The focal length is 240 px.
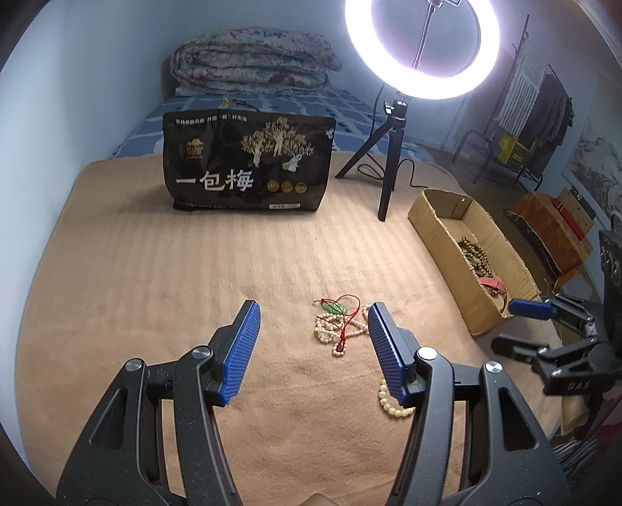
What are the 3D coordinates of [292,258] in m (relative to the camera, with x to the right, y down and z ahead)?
(-0.025, 0.016, 0.305)

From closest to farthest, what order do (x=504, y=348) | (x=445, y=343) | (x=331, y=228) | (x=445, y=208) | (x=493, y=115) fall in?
(x=504, y=348), (x=445, y=343), (x=331, y=228), (x=445, y=208), (x=493, y=115)

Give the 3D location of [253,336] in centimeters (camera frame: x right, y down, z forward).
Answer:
(-2.8, 4.2, 10.4)

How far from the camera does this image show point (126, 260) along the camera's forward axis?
24.3 centimetres

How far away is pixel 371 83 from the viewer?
1.370m

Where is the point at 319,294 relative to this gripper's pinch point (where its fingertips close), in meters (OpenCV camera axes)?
(0.008, 0.022, 0.146)

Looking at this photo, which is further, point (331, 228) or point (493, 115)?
point (493, 115)

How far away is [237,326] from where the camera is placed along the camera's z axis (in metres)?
0.094

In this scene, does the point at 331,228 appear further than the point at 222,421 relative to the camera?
Yes

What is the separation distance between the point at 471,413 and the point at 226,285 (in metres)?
0.256

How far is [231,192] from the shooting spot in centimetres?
31.9

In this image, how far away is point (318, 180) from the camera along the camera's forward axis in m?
0.334

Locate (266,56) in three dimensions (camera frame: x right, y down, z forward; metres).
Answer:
(-0.188, -0.782, 0.751)

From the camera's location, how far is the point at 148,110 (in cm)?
61.6

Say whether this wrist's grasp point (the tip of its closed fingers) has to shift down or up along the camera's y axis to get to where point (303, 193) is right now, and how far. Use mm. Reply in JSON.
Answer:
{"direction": "up", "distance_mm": 110}

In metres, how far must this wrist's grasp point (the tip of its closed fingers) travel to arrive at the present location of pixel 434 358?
0.075

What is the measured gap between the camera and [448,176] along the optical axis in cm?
63.2

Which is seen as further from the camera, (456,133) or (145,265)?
(456,133)

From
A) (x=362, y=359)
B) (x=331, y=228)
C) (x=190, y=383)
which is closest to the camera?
(x=190, y=383)

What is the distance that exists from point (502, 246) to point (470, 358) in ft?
0.795

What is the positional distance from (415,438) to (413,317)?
0.851ft

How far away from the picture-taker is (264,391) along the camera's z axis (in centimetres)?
19.1

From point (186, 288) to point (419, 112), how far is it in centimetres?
205.4

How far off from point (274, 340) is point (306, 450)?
118mm

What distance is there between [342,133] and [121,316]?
728 millimetres

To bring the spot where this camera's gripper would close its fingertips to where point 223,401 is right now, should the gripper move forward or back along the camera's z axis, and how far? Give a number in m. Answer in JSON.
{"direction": "back", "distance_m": 0.070}

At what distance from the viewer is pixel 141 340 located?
18.8 cm
